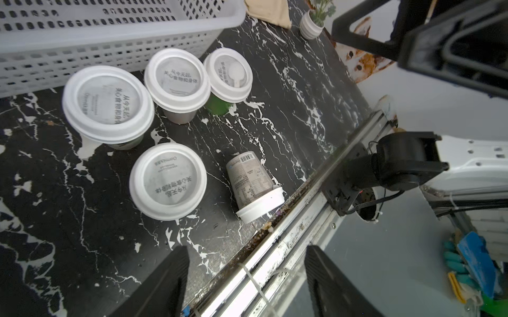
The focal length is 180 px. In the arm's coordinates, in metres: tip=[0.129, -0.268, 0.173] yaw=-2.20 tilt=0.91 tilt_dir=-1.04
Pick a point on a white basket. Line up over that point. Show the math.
White basket: pixel (59, 36)
Spot straight below the gripper: (191, 235)
Error right in the image ≈ -0.132 m
Error up in the image ≈ 0.143 m
Image right, in the arm's axes = (cos(yaw), sin(yaw)) = (cos(-2.20), sin(-2.20)) = (-0.589, -0.808)
Image up, in the arm's axes = (-sin(yaw), cos(yaw)) = (0.808, -0.589)
Move = error right * image right + error up * image up = -0.132 * (-0.589, -0.808) + 0.143 * (0.808, -0.589) = (0.193, 0.022) m
Target = tip + move = (0.129, -0.268) + (0.193, 0.022) = (0.322, -0.246) m
Distance to move = sqrt(0.193^2 + 0.022^2) = 0.194 m
Lined up before moving (within 0.02 m)? 0.194 >= 0.02, so no
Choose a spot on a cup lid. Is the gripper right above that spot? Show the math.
Cup lid: pixel (228, 67)
Spot straight below the gripper: (191, 235)
Error right in the image ≈ 0.016 m
Error up in the image ≈ 0.203 m
Image right, in the arm's axes = (cos(yaw), sin(yaw)) = (cos(-2.20), sin(-2.20)) = (-0.589, -0.808)
Image up, in the arm's axes = (-sin(yaw), cos(yaw)) = (0.808, -0.589)
Move = error right * image right + error up * image up = 0.016 * (-0.589, -0.808) + 0.203 * (0.808, -0.589) = (0.155, -0.132) m
Target = tip + move = (0.129, -0.268) + (0.155, -0.132) = (0.284, -0.400) m
Distance to move = sqrt(0.155^2 + (-0.132)^2) = 0.204 m
Lined up (within 0.02 m)? 0.204 >= 0.02, so no
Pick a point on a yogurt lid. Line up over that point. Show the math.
Yogurt lid: pixel (168, 173)
Spot straight below the gripper: (191, 235)
Error right in the image ≈ -0.041 m
Error up in the image ≈ 0.059 m
Image right, in the arm's axes = (cos(yaw), sin(yaw)) = (cos(-2.20), sin(-2.20)) = (-0.589, -0.808)
Image up, in the arm's axes = (-sin(yaw), cos(yaw)) = (0.808, -0.589)
Move = error right * image right + error up * image up = -0.041 * (-0.589, -0.808) + 0.059 * (0.808, -0.589) = (0.072, -0.002) m
Target = tip + move = (0.129, -0.268) + (0.072, -0.002) = (0.201, -0.270) m
Distance to move = sqrt(0.072^2 + (-0.002)^2) = 0.072 m
Lined up before moving (within 0.02 m)? 0.072 >= 0.02, so no
